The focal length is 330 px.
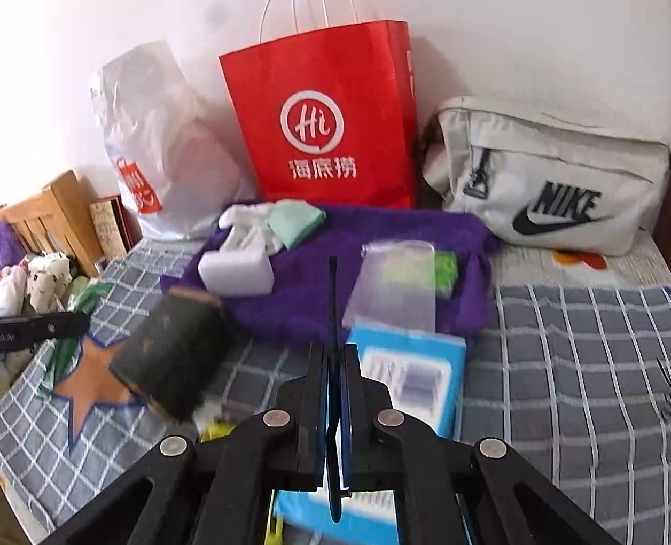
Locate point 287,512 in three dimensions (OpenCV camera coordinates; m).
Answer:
(-0.028, 0.144, 0.158)

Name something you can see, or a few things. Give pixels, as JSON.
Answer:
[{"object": "thin dark strip", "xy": [333, 301]}]

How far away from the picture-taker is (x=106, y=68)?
0.293 meters

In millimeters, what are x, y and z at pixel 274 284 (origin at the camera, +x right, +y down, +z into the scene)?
(-74, 15, 393)

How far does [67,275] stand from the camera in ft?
3.102

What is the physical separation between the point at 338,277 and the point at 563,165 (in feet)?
0.999

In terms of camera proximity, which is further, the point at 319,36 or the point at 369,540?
the point at 319,36

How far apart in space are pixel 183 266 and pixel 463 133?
43.3 centimetres

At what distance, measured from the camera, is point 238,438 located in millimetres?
63

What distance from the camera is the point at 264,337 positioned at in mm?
323

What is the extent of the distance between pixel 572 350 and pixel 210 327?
356 millimetres

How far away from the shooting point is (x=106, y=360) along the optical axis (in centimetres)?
34.0

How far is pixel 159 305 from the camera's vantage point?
312mm

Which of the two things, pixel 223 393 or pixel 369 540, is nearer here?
pixel 369 540

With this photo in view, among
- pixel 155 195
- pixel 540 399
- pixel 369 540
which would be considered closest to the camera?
pixel 369 540

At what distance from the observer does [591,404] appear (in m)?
0.207

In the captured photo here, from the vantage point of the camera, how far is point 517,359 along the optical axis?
26.3 centimetres

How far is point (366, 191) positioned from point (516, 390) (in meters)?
0.304
